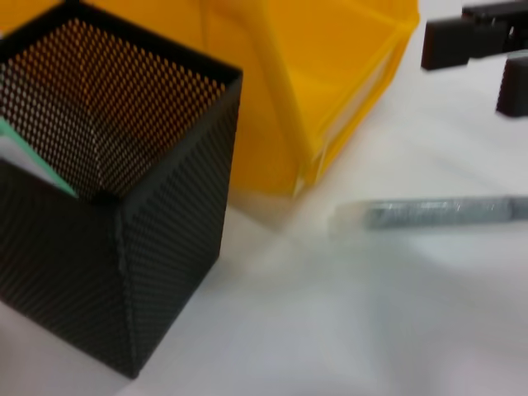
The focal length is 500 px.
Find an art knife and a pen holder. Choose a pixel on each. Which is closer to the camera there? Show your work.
Art knife: at (438, 212), depth: about 27.1 cm
Pen holder: at (115, 207), depth: about 12.6 cm
Depths: 12.6 < 27.1
Answer: pen holder
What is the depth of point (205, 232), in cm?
20.6
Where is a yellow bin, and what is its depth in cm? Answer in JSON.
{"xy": [330, 74], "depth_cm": 32.8}
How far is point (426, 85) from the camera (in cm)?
36.0
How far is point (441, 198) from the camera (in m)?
0.291
